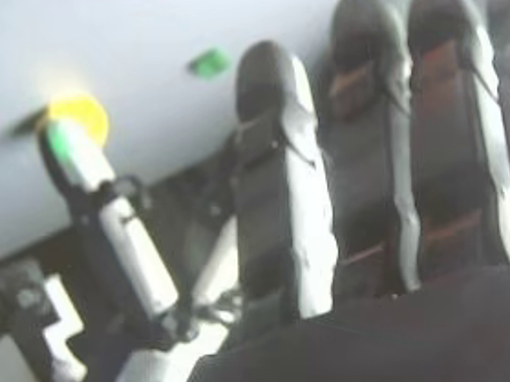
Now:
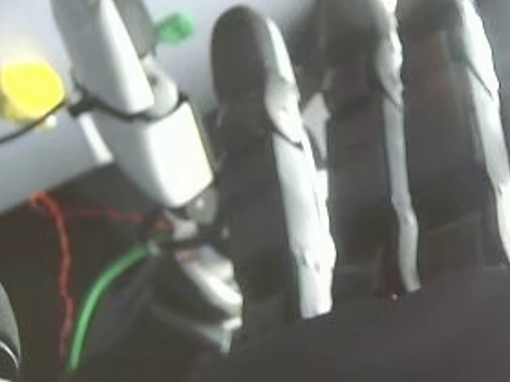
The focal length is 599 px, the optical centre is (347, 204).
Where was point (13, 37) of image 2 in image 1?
[64, 76]
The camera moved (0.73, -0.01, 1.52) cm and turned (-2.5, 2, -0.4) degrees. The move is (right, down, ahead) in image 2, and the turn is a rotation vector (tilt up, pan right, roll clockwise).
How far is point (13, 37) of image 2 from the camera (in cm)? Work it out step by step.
Same point in image 1: (64, 76)
Lens distortion: small
Corrected for the turn = (64, 76) rotated by (2.5, -2, 0.4) degrees = (36, 44)
Shift in x = 36 - 13 = 23 px
Pixels from centre = 36 - 347 = -311 px
Depth = (focal length * move right - pixels from centre * move ahead) / shift = (599 * 0.73 - (-311) * 1.52) / 23 = (437.27 - (-472.72)) / 23 = 909.99 / 23 = 39.6 cm
